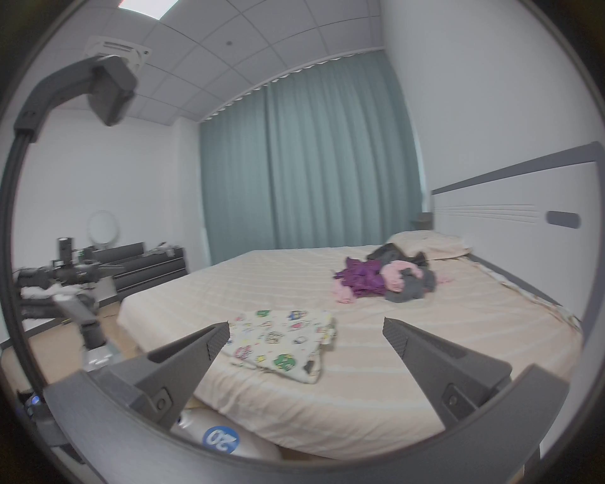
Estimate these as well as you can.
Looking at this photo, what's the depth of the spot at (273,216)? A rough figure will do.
2.2 m

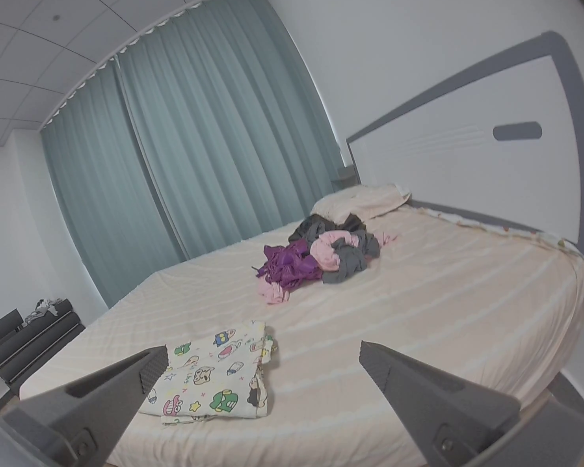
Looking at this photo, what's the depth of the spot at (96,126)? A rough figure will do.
1.5 m

